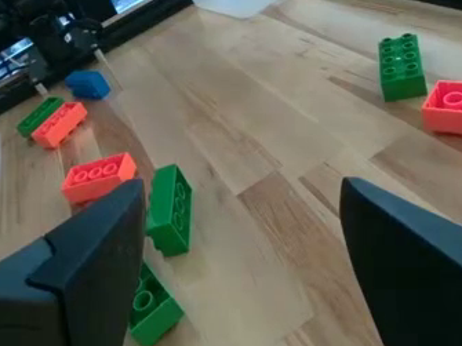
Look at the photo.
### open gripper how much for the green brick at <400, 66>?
3.0 centimeters

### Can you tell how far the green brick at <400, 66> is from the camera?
35.7 centimeters

